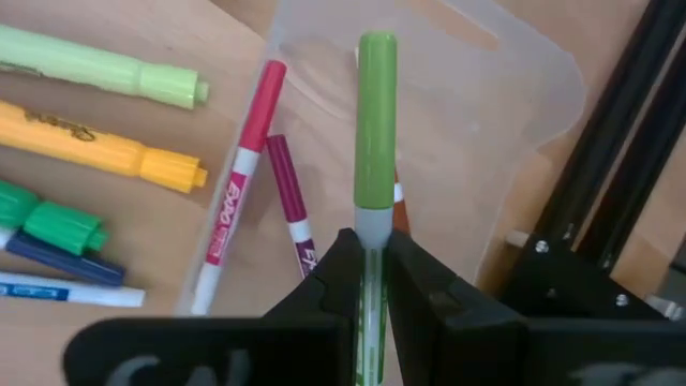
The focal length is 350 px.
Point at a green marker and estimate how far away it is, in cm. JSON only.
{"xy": [41, 55], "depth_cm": 14.1}
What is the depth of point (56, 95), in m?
0.155
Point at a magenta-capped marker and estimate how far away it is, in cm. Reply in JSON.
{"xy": [280, 154], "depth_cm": 18.2}
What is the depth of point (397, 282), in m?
0.087
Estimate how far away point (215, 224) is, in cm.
17.7
